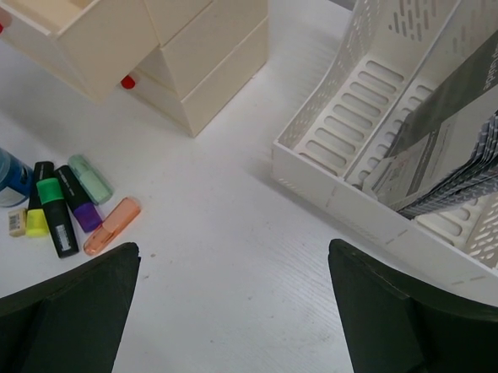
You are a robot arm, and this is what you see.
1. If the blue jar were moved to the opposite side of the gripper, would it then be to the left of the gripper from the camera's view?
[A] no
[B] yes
A
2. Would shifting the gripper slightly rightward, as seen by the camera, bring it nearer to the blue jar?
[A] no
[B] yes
A
